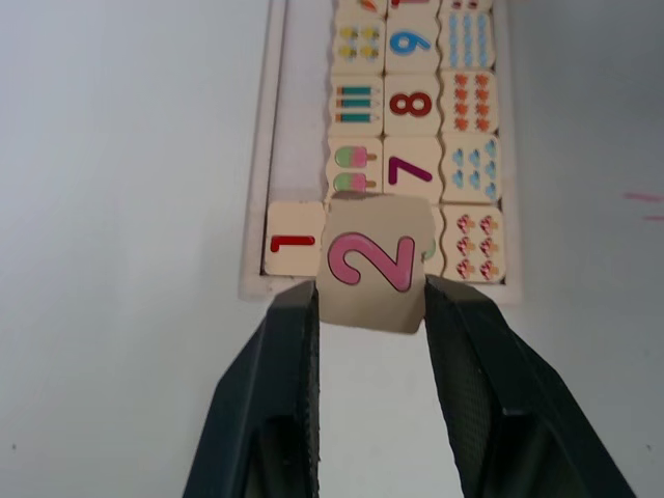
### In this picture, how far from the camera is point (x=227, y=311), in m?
About 0.188 meters.

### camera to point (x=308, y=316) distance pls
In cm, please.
About 7.8 centimeters.

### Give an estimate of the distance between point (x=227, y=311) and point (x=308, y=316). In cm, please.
About 12.0 centimeters.

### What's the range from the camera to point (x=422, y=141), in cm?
About 20.0 centimeters.

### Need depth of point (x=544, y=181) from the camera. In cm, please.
About 19.8 centimeters.

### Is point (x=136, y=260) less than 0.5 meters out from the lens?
Yep.

